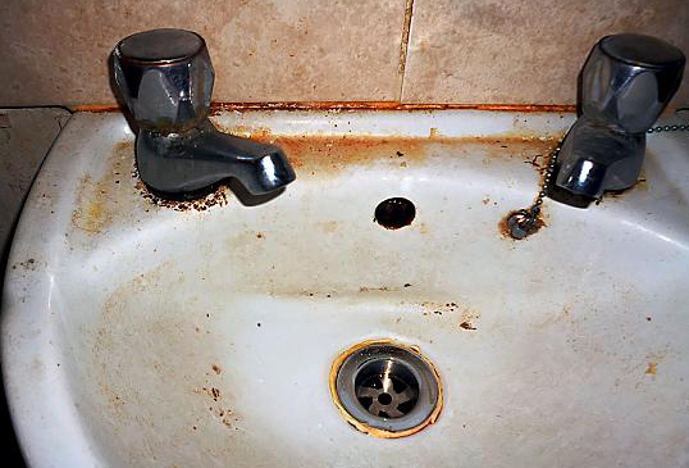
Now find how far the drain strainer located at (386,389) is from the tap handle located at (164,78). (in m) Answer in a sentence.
Between the tap handle located at (164,78) and the drain strainer located at (386,389), the distance is 0.253 m.

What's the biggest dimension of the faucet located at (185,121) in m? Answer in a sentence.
The physical length of the faucet located at (185,121) comes to roughly 0.121 m.

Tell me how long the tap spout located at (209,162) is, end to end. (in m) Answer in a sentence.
The actual length of the tap spout located at (209,162) is close to 0.096 m.

